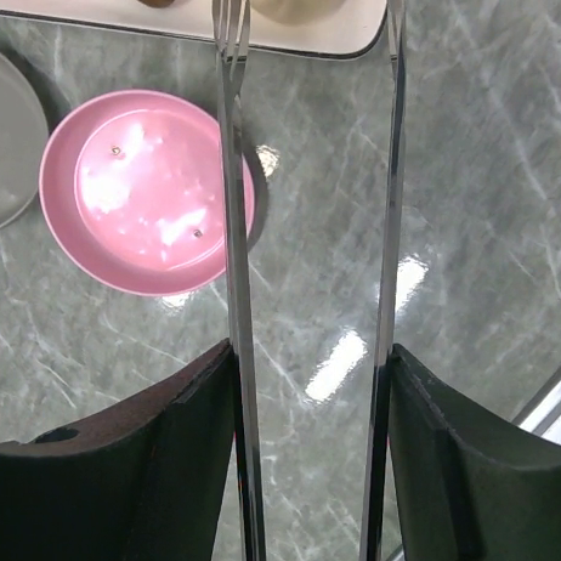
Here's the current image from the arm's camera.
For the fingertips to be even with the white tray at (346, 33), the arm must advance 17.6 centimetres.
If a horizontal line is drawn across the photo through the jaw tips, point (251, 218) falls above it.
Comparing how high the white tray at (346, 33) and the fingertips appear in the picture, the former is higher.
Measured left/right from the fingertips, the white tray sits 1.1 centimetres right.
